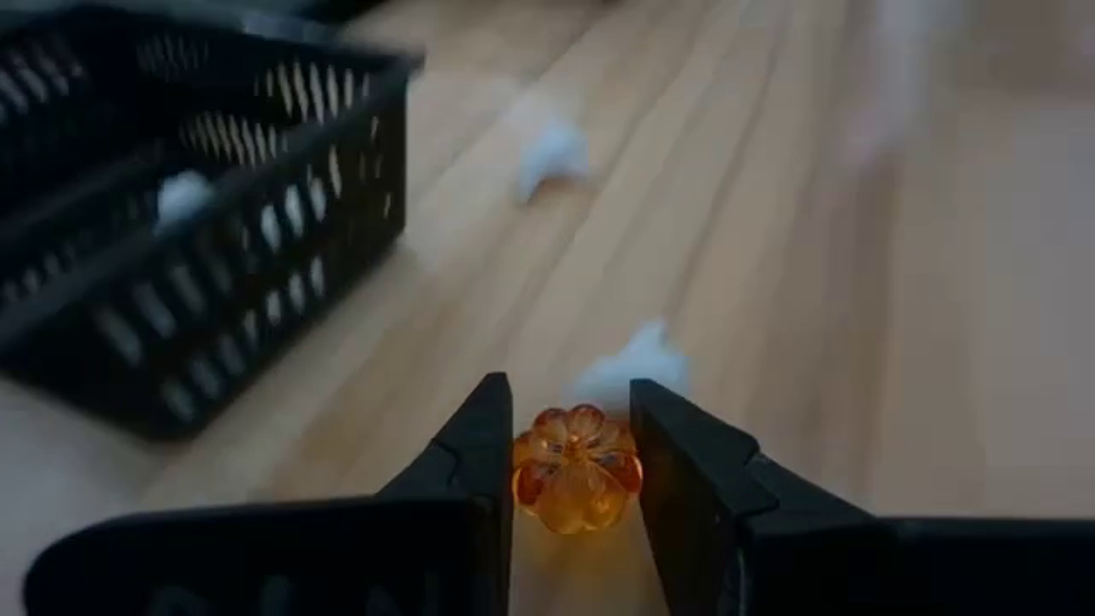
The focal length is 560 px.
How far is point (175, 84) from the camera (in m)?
0.191
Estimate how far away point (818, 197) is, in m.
0.174
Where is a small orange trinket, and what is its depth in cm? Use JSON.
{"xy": [575, 461], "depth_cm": 9.3}
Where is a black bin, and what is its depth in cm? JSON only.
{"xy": [158, 302], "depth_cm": 10.2}
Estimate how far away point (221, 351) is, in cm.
12.2
